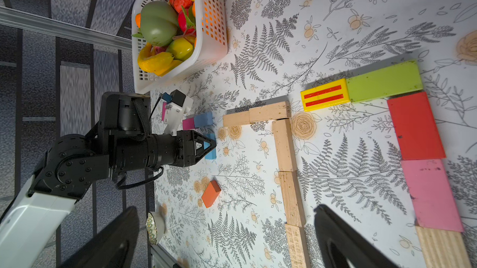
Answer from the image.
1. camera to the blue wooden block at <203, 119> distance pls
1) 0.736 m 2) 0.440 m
2
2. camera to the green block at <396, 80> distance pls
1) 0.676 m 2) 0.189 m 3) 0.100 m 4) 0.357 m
2
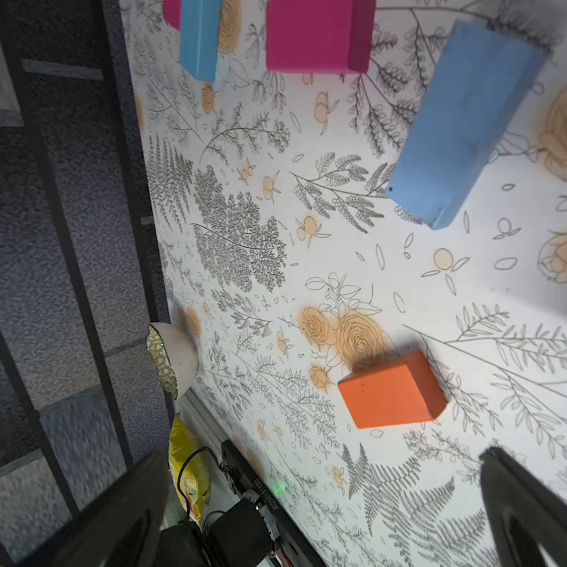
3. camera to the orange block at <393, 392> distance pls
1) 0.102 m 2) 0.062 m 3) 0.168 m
3
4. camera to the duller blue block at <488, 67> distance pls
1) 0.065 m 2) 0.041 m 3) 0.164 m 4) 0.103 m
4
